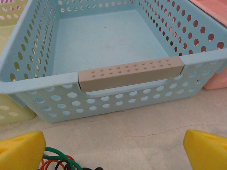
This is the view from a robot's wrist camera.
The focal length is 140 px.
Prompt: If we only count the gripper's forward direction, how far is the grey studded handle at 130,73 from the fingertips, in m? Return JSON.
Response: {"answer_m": 0.031}

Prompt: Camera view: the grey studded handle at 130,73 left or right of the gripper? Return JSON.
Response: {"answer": "right"}

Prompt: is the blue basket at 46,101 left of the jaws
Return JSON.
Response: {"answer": true}

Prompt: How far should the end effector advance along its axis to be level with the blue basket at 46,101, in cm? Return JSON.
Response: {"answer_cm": 3.9}

